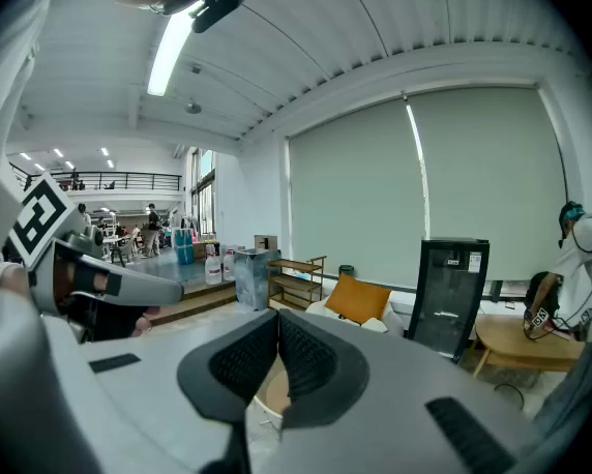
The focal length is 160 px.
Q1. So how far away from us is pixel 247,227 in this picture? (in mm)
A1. ~2643 mm.

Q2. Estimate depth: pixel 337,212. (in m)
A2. ~1.808 m.

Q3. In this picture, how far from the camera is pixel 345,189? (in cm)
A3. ~171.7 cm.

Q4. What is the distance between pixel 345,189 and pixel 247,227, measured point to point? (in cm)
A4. ~172.9 cm.

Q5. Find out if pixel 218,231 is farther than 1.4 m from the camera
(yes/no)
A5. Yes.

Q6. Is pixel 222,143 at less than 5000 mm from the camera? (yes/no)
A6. Yes.

